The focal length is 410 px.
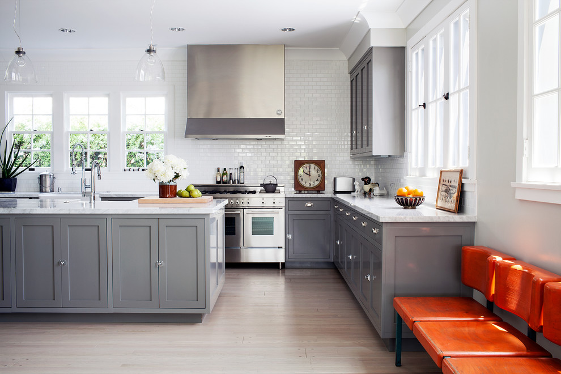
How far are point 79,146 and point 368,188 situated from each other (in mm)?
4273

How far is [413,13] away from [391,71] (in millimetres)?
620

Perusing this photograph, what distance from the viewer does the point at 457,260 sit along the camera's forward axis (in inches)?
111

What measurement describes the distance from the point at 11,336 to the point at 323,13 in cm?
426

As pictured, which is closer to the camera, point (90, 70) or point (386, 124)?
point (386, 124)

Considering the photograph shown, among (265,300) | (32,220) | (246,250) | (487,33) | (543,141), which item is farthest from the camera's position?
(246,250)

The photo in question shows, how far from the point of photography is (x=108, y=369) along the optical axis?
2.58m

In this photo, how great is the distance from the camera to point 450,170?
324 centimetres

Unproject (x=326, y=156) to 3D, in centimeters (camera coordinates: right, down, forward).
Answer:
(68, -44, 596)

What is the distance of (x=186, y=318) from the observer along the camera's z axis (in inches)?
133

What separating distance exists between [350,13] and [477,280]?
10.8ft

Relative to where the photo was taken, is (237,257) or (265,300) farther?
(237,257)

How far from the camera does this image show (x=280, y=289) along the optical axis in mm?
4375

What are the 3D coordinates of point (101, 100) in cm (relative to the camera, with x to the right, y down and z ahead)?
(-267, -129, 605)

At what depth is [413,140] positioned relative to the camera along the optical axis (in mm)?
4242

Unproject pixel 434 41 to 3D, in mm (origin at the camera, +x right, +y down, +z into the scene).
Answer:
(1414, -1331, 3727)

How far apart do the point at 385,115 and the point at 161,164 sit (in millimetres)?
2470

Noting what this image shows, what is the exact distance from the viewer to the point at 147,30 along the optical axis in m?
5.15

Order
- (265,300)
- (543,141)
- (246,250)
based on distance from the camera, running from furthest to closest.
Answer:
(246,250), (265,300), (543,141)

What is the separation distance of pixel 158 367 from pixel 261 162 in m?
3.76

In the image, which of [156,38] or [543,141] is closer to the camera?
[543,141]

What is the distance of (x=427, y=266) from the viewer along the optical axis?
2791 millimetres

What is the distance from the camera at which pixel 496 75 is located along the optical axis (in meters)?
2.62
